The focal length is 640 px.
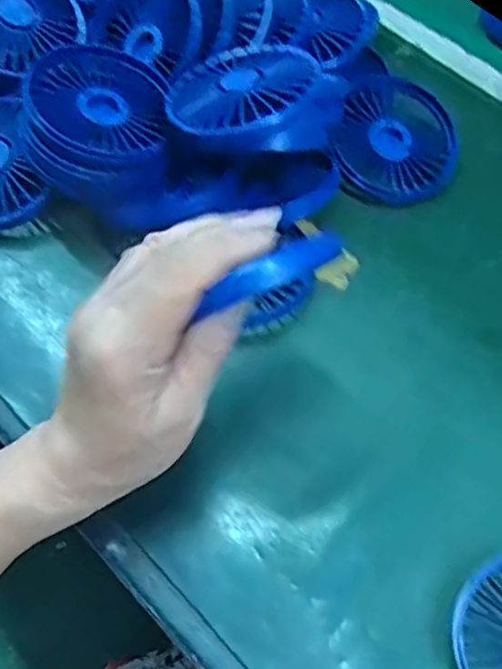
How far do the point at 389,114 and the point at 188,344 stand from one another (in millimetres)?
272

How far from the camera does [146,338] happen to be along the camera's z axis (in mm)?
242

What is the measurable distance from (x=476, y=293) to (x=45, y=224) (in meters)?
0.272

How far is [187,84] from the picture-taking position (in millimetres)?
394

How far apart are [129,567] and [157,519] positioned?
2.7cm

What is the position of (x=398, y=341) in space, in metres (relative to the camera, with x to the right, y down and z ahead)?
(0.086, 0.005, 0.375)

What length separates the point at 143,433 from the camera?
25.2 cm

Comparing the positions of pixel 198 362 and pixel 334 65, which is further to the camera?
pixel 334 65

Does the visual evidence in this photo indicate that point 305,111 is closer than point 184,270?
No

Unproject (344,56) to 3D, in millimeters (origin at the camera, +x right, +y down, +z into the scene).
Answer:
(63, -186, 455)

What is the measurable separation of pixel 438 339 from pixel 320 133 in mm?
138

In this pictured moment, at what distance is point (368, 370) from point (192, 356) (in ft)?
0.476

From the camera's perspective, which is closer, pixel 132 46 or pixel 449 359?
pixel 449 359

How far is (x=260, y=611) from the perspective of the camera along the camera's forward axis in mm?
296

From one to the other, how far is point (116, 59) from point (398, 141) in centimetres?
18.6

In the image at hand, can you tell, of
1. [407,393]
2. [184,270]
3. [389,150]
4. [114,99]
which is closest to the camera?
[184,270]

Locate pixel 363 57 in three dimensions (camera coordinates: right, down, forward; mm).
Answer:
(77, -188, 462)

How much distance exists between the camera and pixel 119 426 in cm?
24.9

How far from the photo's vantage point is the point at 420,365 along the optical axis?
367 mm

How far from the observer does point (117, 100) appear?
15.65 inches

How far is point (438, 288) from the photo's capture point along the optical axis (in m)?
0.395

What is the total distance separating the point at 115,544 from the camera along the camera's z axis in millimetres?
310

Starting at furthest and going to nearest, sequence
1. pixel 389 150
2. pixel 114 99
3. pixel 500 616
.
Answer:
1. pixel 389 150
2. pixel 114 99
3. pixel 500 616
